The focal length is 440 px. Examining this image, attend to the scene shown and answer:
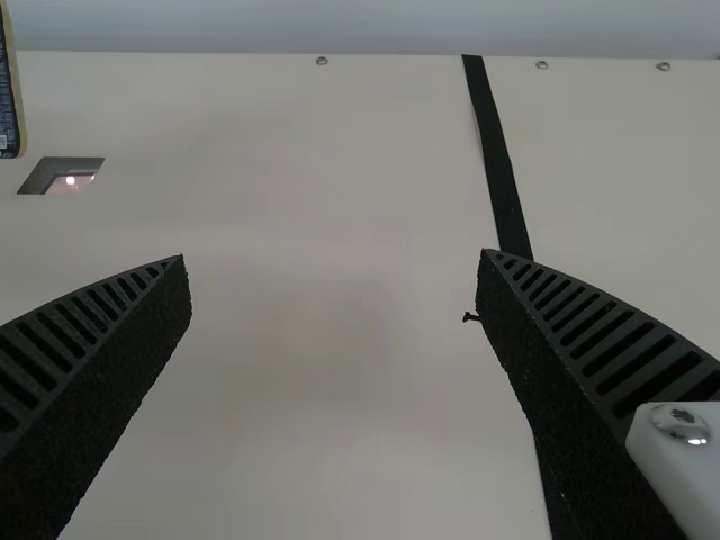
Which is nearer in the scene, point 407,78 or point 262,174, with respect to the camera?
point 262,174

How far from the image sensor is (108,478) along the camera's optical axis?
0.247 m

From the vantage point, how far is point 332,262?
33.8 cm

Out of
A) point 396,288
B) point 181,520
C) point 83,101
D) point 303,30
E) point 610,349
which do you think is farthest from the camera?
point 303,30

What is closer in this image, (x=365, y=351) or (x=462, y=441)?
(x=462, y=441)

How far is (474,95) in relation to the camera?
0.471m

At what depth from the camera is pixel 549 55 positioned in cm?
55.8

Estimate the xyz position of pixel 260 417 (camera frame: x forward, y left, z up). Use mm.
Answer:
(267, 61, -90)

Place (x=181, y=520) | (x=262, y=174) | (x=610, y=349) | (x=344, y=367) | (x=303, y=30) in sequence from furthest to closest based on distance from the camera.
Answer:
(x=303, y=30)
(x=262, y=174)
(x=344, y=367)
(x=181, y=520)
(x=610, y=349)

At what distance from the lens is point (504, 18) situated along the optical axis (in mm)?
526

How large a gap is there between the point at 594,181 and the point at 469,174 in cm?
11.0

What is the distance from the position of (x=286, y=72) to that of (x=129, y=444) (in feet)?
1.353

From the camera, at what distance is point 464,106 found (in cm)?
46.0

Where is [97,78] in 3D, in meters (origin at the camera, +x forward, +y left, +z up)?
(0.499, 0.301, 0.218)

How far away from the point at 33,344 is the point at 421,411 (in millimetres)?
226

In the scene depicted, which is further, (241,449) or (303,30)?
(303,30)

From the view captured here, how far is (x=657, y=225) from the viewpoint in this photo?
359mm

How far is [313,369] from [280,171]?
0.647 feet

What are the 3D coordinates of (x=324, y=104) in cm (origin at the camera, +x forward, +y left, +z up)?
(46.5, 3.8, 17.4)

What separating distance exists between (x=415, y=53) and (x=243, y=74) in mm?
220

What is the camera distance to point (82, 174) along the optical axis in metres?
0.402

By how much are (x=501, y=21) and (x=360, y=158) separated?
0.285m

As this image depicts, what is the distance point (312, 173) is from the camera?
39.9cm
